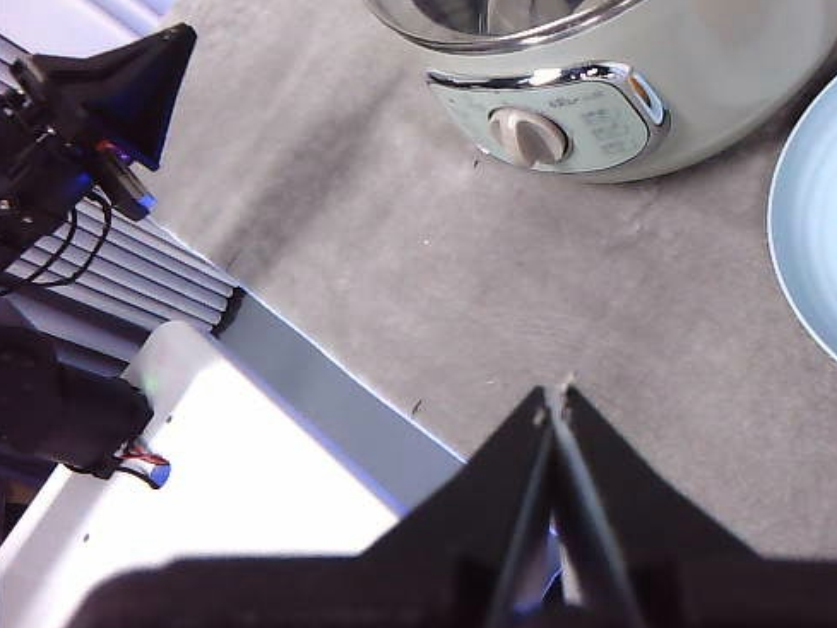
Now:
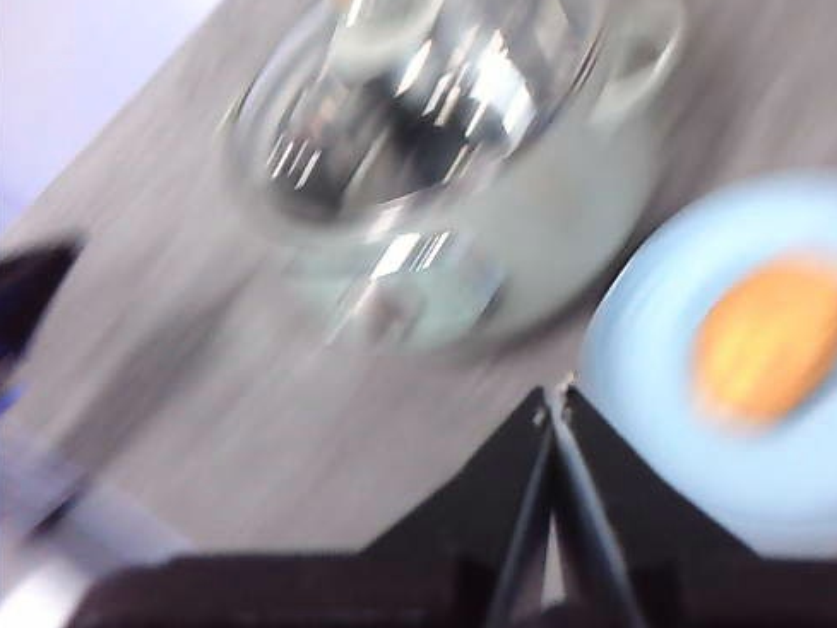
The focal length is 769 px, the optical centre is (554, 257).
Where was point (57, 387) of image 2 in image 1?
[208, 199]
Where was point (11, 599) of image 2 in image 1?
[177, 402]
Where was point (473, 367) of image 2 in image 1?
[624, 206]
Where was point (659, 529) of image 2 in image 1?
on the gripper
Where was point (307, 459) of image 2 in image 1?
[448, 292]
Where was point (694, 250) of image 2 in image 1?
out of view
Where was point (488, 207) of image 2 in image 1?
[658, 22]
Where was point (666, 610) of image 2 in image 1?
on the gripper
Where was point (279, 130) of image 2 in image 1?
out of view
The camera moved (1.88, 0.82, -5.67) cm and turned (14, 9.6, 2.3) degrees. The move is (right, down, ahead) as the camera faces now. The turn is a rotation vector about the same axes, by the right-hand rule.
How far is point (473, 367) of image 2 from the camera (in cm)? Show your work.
Match in image 1: (624, 206)
Lens distortion: small
Without the rotation = (624, 206) rotated by (-14, -9.6, -2.3) degrees = (496, 396)
Shift in y = 396 - 367 = 29 px
Pixels from centre = 396 - 257 = 139 px
Depth = (focal length * move down - pixels from centre * move ahead) / shift = (769 * 0.82 - 139 * (-5.67)) / 29 = (630.58 - (-788.13)) / 29 = 1418.71 / 29 = 48.9 cm
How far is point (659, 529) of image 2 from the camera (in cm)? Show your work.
Match in image 1: it moves with the camera, so can't triangulate
Depth ~ 8.5 cm
